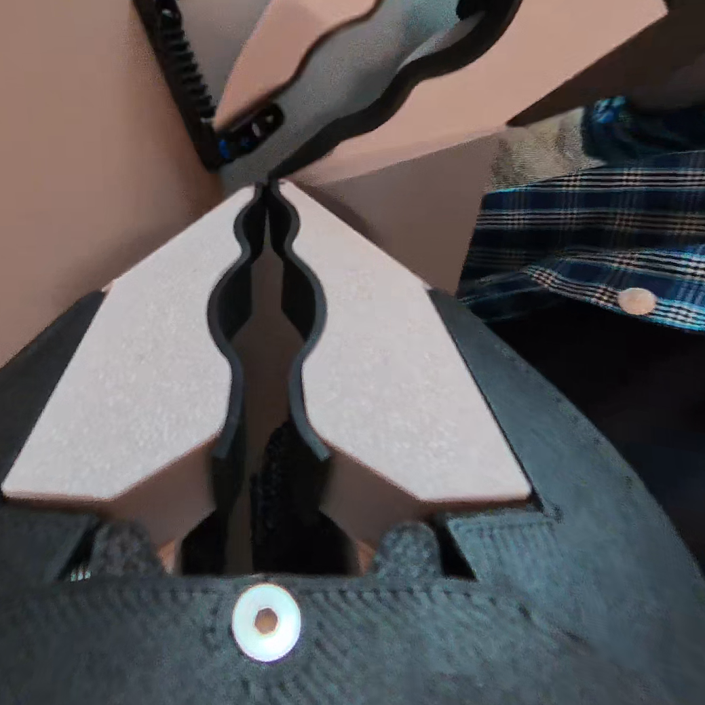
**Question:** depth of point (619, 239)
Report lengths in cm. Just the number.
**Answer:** 25.4

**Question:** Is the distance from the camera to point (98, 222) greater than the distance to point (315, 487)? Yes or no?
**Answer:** Yes.

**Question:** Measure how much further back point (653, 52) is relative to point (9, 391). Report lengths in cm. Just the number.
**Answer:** 5.5

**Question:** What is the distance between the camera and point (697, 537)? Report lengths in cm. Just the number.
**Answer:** 18.9

